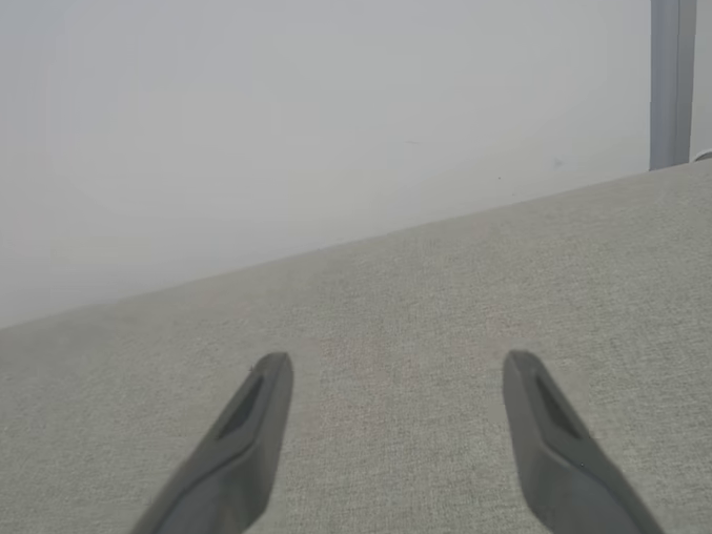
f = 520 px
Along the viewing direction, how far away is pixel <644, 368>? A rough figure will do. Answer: It's roughly 0.24 meters from the lens.
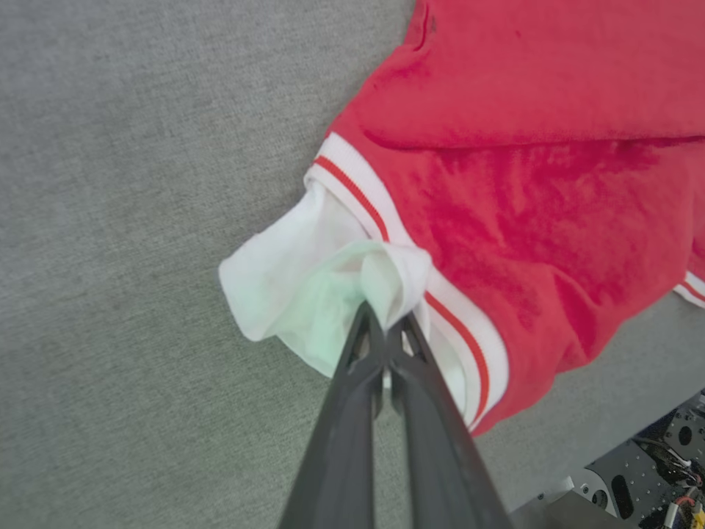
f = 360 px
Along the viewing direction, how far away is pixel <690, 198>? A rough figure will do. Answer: It's roughly 0.17 meters from the lens.
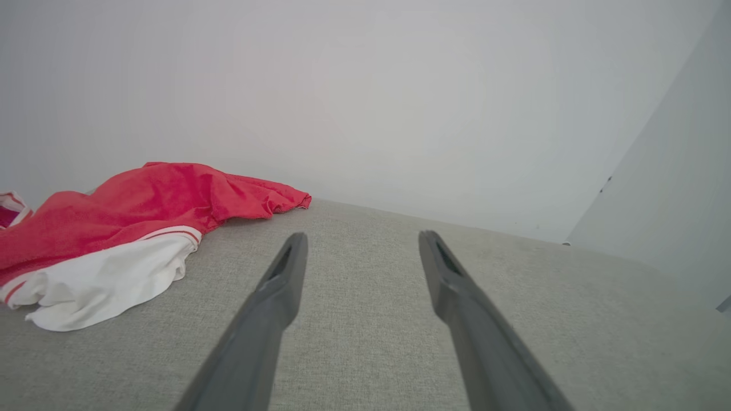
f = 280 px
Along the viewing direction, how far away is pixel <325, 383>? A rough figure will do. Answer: It's roughly 0.21 meters from the lens.
